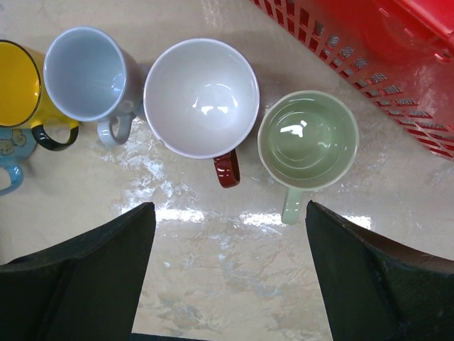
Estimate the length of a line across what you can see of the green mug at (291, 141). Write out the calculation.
Physical span ≈ 8.4 cm
Edge pixels: (265, 115), (333, 183)
Span in pixels = sqrt((333 - 265)^2 + (183 - 115)^2) = 96 px
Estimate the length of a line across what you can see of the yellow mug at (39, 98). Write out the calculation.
Physical span ≈ 9.4 cm
Edge pixels: (39, 52), (39, 143)
Span in pixels = 143 - 52 = 91 px
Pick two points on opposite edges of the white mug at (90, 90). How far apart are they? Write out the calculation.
Physical span ≈ 8.2 cm
Edge pixels: (70, 117), (121, 49)
Span in pixels = sqrt((121 - 70)^2 + (117 - 49)^2) = 85 px
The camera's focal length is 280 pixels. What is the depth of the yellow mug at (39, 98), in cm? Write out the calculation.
Distance = focal length * physical span / span in pixels = 280 * 9.4 / 91 = 28.9 cm
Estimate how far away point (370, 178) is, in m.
0.323
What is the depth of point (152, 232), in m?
0.145
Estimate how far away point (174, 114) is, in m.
0.300
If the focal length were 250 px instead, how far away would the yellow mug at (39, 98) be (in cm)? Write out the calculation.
Distance = focal length * physical span / span in pixels = 250 * 9.4 / 91 = 25.8 cm
